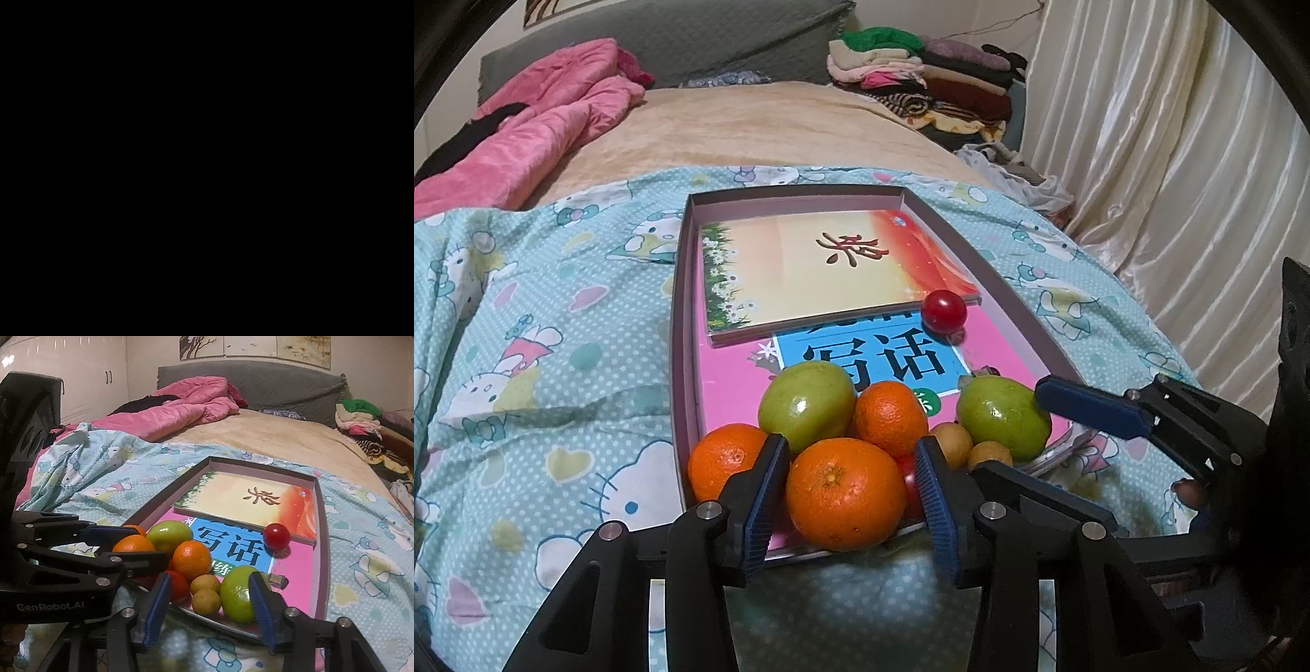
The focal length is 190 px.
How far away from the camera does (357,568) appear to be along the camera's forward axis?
0.16 meters

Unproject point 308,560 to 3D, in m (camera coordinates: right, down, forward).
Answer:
(0.117, 0.062, 0.183)

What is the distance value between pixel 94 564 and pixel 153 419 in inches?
26.11

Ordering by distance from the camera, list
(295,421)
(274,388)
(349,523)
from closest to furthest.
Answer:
(349,523)
(295,421)
(274,388)

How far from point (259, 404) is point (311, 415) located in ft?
1.79

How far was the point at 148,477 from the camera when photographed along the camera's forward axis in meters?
0.36

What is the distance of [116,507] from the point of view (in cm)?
27.1

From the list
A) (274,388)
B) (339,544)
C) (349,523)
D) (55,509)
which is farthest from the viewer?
(274,388)

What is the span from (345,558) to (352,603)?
6.3 centimetres

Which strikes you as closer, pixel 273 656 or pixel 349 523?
pixel 273 656

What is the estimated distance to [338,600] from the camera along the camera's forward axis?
13.3 centimetres

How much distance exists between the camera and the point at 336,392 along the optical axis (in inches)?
49.34

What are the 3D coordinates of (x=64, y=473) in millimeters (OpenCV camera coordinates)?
(-320, -80, 322)

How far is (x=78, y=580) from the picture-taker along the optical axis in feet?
0.21

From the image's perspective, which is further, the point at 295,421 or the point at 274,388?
the point at 274,388

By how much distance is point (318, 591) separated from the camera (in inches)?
5.31

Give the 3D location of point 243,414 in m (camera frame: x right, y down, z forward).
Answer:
(0.279, -0.734, 1.353)

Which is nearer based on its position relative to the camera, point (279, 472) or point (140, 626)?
point (140, 626)

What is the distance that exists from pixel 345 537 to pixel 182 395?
1.75m

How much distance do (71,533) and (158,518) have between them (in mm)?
143

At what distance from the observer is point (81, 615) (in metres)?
0.06

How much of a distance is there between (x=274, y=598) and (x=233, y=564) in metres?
0.11

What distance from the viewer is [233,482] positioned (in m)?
0.32
